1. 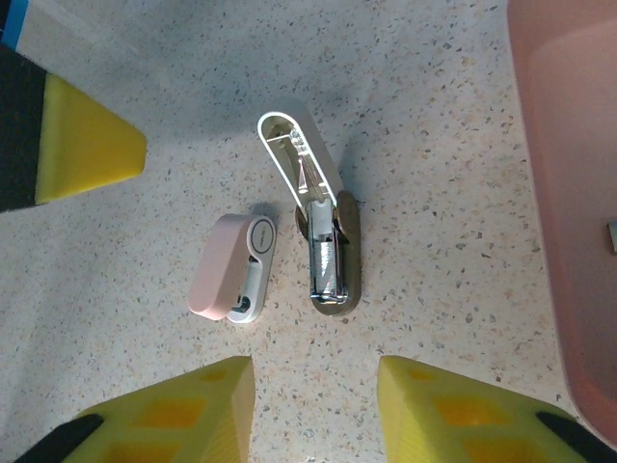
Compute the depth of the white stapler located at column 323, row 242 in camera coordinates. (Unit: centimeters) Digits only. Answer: 20.0
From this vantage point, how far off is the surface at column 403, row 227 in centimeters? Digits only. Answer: 19.9
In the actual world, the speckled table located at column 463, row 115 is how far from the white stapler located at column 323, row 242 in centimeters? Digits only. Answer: 9.8
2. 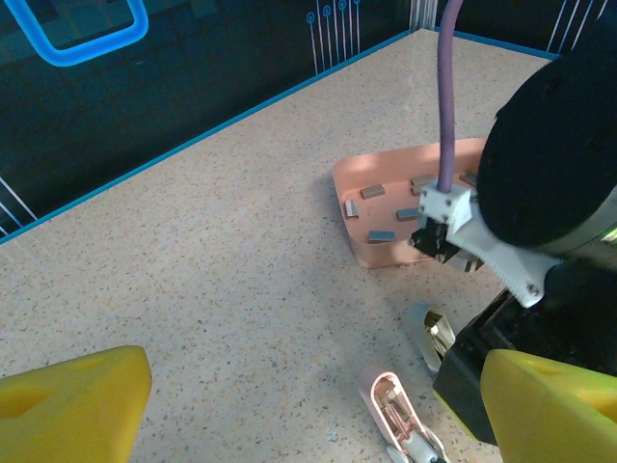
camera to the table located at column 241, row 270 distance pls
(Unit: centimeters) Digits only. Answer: 38.0
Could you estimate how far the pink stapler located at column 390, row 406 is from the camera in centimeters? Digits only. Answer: 23.4
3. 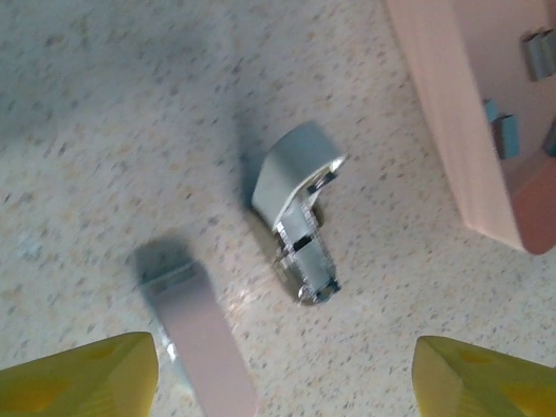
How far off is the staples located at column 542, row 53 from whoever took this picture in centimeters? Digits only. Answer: 25.3
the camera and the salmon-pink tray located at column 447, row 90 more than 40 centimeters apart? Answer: No
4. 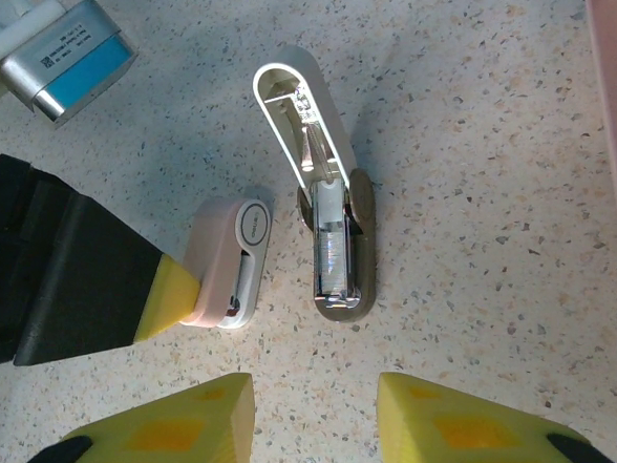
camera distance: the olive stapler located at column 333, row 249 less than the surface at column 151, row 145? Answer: Yes
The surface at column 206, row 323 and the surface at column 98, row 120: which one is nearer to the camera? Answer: surface at column 206, row 323
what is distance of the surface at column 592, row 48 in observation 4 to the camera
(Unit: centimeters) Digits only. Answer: 15.9
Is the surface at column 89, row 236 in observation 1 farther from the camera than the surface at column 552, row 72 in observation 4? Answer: Yes
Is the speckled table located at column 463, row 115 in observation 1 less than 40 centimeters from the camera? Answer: Yes
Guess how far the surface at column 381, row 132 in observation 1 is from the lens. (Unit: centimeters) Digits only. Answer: 21.7
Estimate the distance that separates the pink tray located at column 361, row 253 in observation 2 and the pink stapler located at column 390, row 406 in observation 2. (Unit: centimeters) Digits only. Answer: 14.1
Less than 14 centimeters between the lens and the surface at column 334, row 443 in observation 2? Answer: No
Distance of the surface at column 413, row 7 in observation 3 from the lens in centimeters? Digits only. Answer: 18.5
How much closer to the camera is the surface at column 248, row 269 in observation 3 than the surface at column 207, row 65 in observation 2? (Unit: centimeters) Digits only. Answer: 34.6
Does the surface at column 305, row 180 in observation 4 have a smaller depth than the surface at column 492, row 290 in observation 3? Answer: Yes
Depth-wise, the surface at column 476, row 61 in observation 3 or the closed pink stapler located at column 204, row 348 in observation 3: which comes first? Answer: closed pink stapler located at column 204, row 348 in observation 3
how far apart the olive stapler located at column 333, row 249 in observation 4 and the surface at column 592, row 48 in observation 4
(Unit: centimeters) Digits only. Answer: 12.7
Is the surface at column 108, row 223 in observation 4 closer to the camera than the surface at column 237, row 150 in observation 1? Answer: Yes
